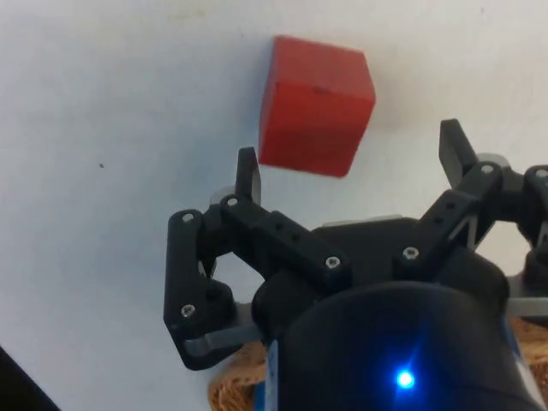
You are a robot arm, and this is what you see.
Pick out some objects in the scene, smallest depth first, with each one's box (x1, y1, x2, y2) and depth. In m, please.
red cube: [259, 36, 375, 177]; 0.244 m
brown wicker basket: [208, 319, 548, 411]; 0.410 m

